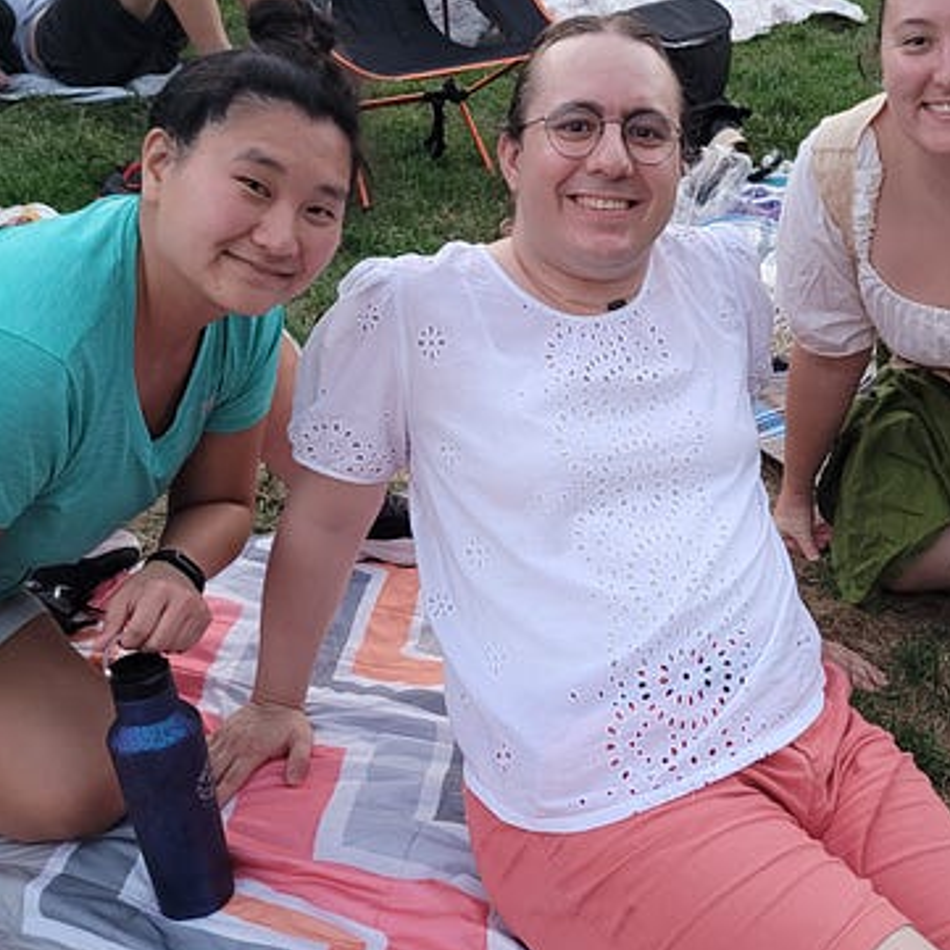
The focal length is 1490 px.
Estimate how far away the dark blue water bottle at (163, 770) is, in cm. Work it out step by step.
Edge pixels: (138, 652), (195, 920)
Physical size ≈ 37.5 cm
Apparent size = √((195 − 138)² + (920 − 652)²) = 274 px
Distance = focal length × physical size ÷ apparent size = 1490 × 37.5 ÷ 274 = 203.9 cm
